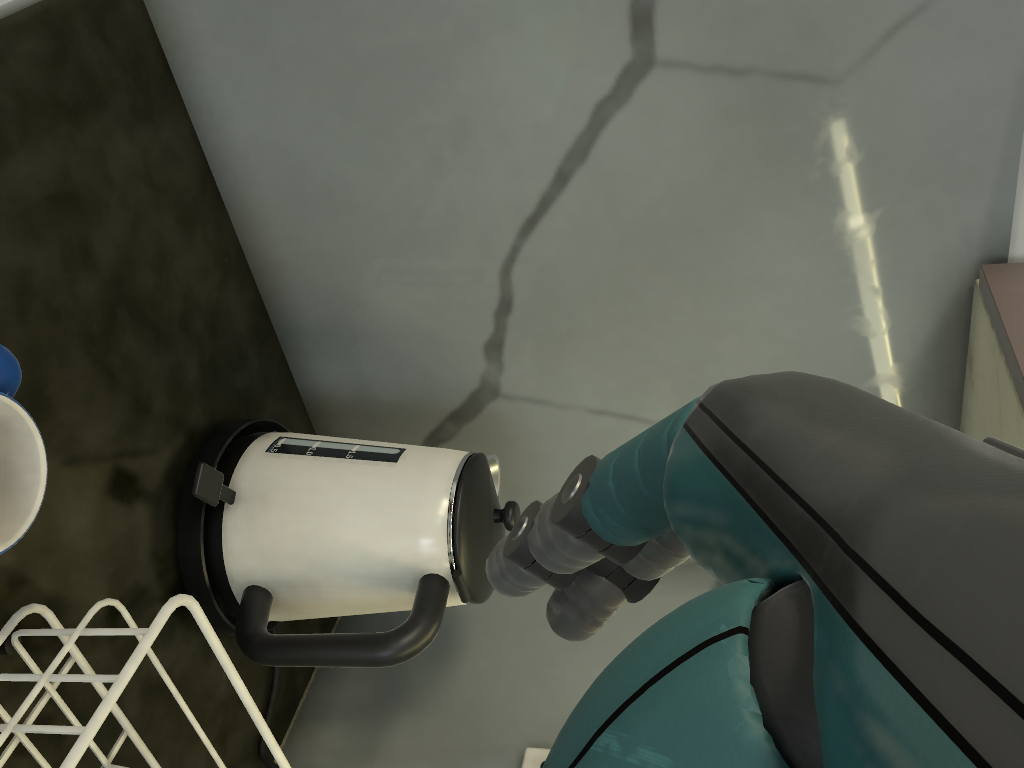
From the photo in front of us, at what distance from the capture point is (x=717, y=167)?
681mm

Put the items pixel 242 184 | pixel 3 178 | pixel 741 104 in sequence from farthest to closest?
1. pixel 242 184
2. pixel 741 104
3. pixel 3 178

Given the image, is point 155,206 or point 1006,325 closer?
point 1006,325

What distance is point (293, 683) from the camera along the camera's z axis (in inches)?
34.31

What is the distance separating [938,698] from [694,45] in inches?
24.78

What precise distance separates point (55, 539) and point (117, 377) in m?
0.12

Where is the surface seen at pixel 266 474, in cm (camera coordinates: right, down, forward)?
(-19.0, 7.0, 72.4)

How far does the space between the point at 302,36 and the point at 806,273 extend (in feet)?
1.37

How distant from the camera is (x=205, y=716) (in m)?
0.74

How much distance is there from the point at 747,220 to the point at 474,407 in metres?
0.30

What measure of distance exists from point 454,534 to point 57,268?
0.32 m

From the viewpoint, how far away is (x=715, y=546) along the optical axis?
0.11 meters

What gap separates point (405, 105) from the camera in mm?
703

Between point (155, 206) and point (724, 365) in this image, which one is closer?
point (155, 206)

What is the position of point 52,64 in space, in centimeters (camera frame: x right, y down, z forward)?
(-29.8, -20.7, 60.6)

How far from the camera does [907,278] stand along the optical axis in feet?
2.30

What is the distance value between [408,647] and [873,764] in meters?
0.61

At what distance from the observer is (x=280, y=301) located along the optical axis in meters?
0.84

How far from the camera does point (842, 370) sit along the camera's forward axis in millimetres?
761

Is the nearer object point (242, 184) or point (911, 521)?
point (911, 521)

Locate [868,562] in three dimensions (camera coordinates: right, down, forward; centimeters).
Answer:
(3.0, 1.5, 7.8)

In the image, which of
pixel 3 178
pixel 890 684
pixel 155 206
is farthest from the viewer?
pixel 155 206

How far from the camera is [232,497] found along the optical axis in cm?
71.5
